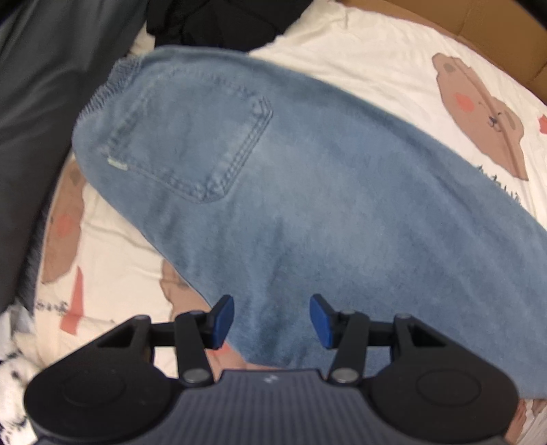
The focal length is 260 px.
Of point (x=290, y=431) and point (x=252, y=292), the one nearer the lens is point (x=290, y=431).
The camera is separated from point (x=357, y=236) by 0.22 m.
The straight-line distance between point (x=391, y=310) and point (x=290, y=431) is 0.20 m.
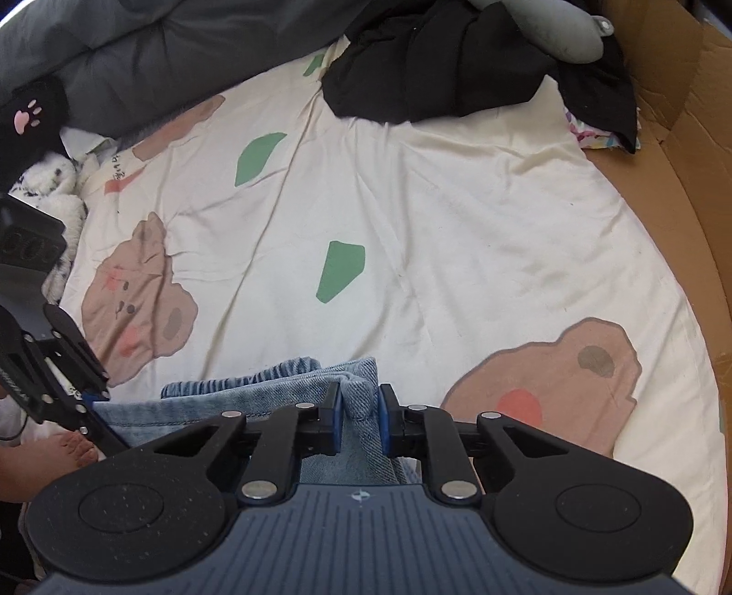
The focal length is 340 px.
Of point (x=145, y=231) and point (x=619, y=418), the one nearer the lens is point (x=619, y=418).
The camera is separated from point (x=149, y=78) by 0.38 m.
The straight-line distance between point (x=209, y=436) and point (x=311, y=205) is 0.28 m.
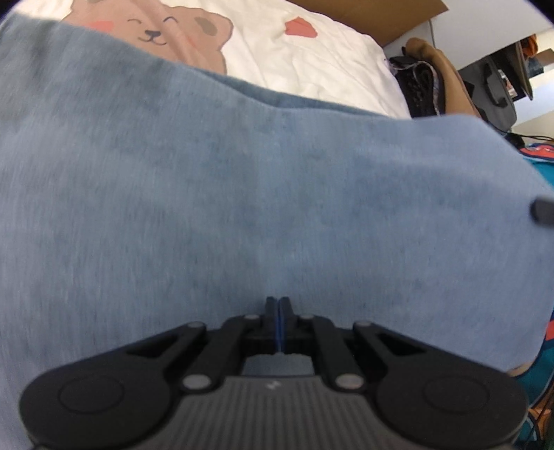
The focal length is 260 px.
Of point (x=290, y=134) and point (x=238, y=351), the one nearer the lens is point (x=238, y=351).
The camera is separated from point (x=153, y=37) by 0.16 m.
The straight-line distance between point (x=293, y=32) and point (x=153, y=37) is 0.19 m.
